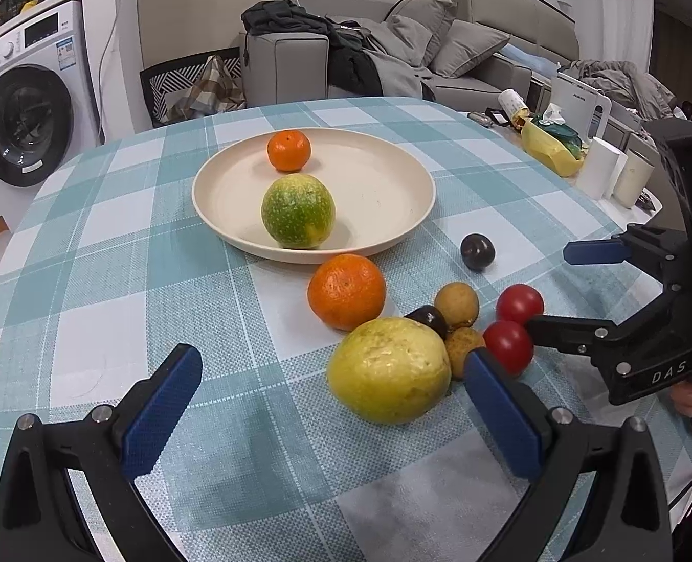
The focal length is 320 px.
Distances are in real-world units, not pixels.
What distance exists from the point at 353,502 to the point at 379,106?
525 mm

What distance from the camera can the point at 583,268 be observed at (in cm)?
22.7

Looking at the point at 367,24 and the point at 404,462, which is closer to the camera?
the point at 404,462

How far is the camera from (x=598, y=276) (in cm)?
22.3

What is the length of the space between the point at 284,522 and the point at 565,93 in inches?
39.12

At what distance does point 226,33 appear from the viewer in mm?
1113

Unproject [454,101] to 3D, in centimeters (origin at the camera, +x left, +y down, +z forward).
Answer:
(-47.2, -75.0, 112.3)

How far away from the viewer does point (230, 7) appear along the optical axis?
1.01 meters

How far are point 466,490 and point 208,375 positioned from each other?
14.2 cm

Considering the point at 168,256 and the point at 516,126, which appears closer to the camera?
the point at 168,256

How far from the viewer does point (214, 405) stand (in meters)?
0.14

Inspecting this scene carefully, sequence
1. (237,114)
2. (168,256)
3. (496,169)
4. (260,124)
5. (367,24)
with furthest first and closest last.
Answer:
1. (367,24)
2. (237,114)
3. (260,124)
4. (496,169)
5. (168,256)

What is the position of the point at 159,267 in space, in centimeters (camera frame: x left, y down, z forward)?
(13.2, -0.7, 19.6)

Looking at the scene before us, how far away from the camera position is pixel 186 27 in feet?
3.27

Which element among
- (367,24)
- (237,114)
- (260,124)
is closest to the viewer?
(260,124)

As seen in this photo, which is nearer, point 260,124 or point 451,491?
point 451,491

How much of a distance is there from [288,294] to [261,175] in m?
0.14

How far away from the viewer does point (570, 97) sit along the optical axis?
579mm

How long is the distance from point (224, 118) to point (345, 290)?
38.7 cm

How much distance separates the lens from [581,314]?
0.629ft

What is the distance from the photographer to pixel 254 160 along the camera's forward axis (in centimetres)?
28.5

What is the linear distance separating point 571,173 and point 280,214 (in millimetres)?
691

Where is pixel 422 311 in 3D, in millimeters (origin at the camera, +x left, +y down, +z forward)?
(-40, 16, 161)
